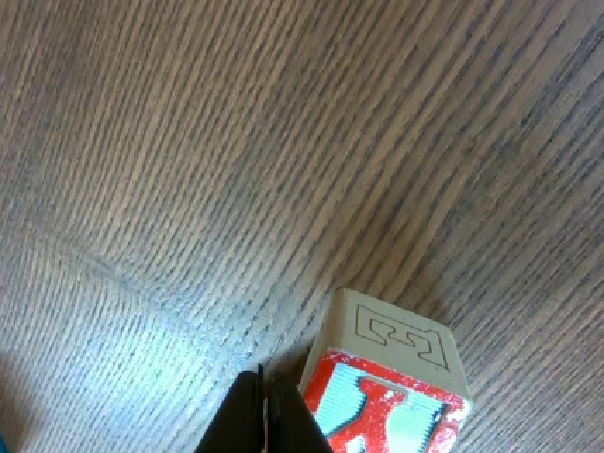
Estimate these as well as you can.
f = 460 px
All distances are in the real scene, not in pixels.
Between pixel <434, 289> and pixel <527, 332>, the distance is 0.024 m.
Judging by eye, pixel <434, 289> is 0.115 m from the camera.
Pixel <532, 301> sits 0.112 m from the camera.
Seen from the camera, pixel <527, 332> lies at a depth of 0.114 m.
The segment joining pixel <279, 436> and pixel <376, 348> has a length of 0.034 m.
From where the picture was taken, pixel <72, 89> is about 0.115 m away.
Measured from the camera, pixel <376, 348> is 0.094 m away.
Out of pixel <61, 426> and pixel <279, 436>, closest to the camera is pixel <279, 436>.
